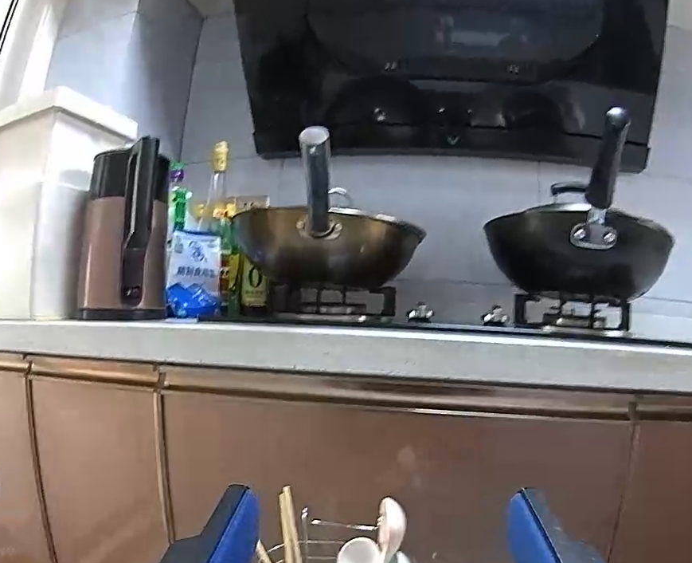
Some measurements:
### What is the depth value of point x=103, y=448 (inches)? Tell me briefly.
Roughly 23.2 in from the viewpoint.

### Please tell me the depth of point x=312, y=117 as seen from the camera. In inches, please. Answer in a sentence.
The depth is 41.8 in.

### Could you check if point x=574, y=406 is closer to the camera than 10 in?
no

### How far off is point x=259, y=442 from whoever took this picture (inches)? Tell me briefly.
Roughly 21.3 in from the viewpoint.

